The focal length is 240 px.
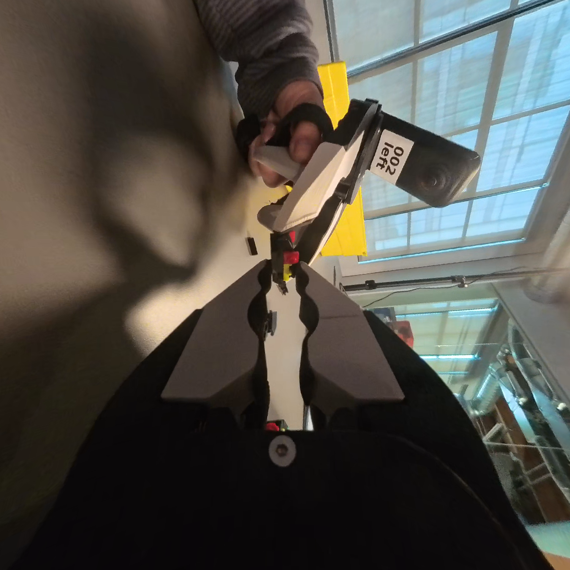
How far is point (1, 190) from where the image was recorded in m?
0.070

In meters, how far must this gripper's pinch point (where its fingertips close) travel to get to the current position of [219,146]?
0.114

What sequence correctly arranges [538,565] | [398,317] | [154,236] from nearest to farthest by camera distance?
[538,565] < [154,236] < [398,317]

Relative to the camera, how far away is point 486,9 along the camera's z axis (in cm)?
185.3

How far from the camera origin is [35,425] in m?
0.071

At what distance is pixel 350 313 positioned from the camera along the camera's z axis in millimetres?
93

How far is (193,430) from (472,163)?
0.232m

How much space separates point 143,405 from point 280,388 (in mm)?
207

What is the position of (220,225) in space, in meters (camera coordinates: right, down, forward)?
(-0.048, -0.044, 0.177)

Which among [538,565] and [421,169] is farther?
[421,169]

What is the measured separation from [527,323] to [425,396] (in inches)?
148.41

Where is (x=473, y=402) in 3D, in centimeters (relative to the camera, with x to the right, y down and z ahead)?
(391.9, 244.3, 497.5)

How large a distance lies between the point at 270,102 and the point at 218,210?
0.341 ft

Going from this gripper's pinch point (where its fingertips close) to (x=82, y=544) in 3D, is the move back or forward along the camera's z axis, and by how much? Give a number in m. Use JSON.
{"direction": "back", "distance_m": 0.114}

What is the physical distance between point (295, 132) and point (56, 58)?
112 mm

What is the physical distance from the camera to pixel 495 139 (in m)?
2.419

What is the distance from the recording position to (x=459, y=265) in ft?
10.959

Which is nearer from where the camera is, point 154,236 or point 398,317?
point 154,236

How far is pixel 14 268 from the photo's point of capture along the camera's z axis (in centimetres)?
7.1

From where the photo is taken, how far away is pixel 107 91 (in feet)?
0.343

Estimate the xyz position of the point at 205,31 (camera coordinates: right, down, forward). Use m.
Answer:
(-0.062, -0.197, 0.186)

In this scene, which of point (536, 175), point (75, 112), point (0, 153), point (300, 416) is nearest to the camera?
point (0, 153)

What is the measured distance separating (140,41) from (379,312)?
4055mm

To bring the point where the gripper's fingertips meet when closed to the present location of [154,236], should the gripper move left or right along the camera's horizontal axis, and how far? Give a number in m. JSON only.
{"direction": "left", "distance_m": 0.065}

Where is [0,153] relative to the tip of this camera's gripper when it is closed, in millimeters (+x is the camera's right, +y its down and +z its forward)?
(-84, -25, -83)

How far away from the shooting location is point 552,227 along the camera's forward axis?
9.378 ft
